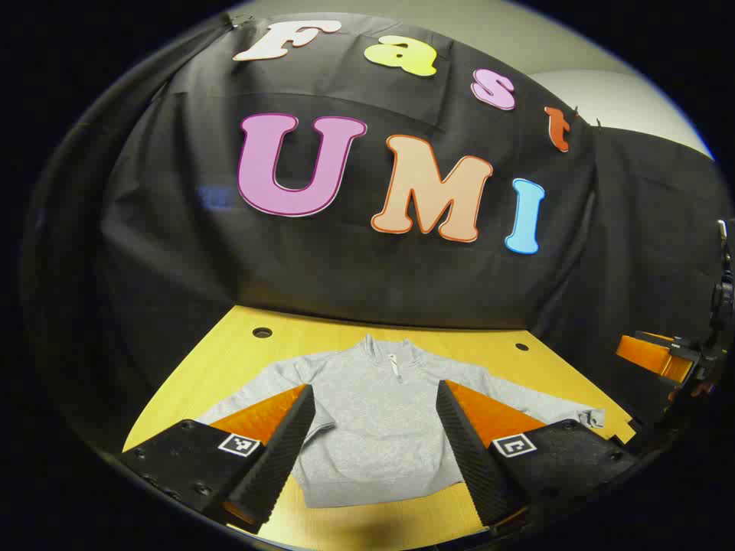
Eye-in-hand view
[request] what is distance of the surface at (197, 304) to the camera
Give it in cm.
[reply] 60.0
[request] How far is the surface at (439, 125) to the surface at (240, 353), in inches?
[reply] 31.2
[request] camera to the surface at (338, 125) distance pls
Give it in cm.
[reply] 49.1
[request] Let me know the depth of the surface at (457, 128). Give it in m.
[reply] 0.511
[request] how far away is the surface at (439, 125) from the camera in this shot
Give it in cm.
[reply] 50.6
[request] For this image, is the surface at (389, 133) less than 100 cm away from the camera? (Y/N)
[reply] Y
